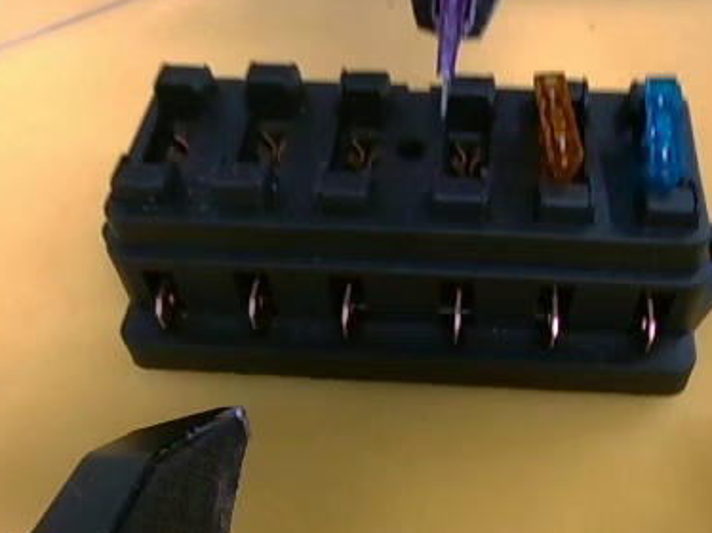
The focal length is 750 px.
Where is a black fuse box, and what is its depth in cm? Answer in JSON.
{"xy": [324, 231], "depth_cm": 10.9}
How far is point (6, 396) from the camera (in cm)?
12.9
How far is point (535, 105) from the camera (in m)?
0.119
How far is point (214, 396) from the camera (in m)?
0.127
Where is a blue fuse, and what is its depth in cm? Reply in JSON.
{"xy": [663, 94], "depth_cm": 11.3}
